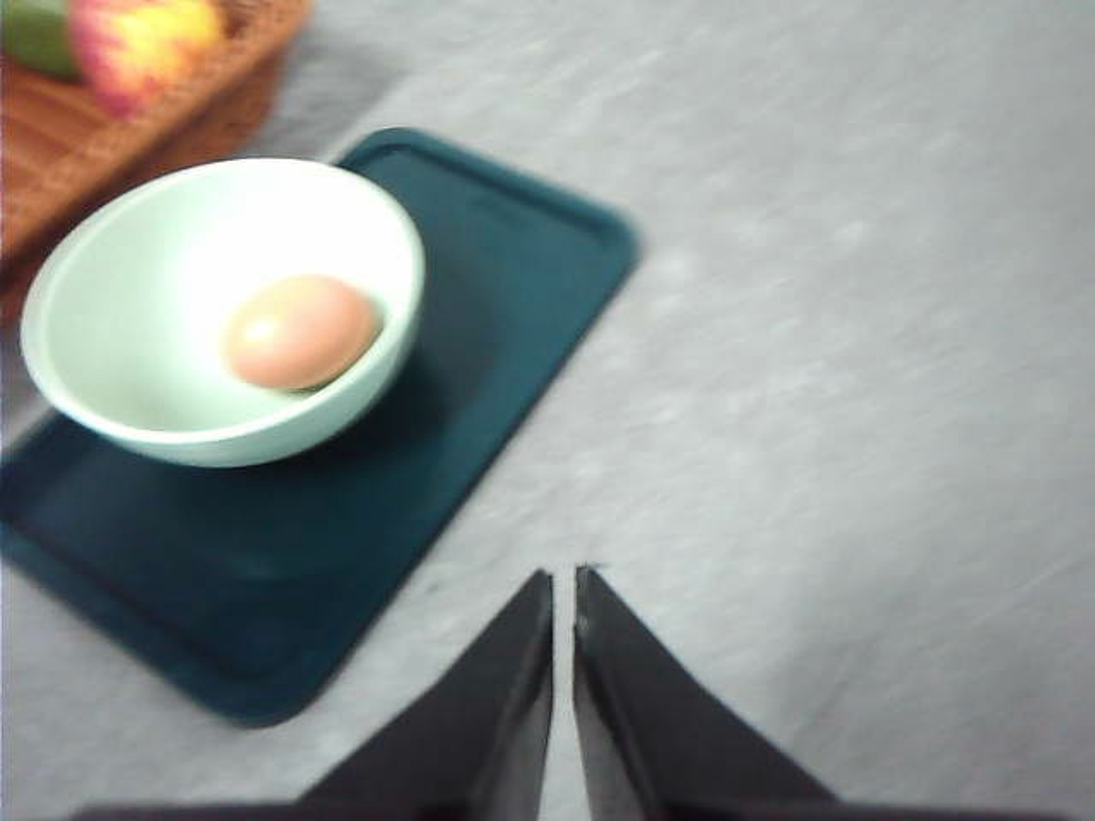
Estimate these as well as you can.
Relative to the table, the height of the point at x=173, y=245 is 48 mm.
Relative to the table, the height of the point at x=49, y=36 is 47 mm.
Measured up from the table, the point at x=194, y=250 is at 42 mm.
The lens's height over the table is 273 mm.
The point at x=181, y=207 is 58 mm above the table.
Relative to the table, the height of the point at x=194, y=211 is 54 mm.
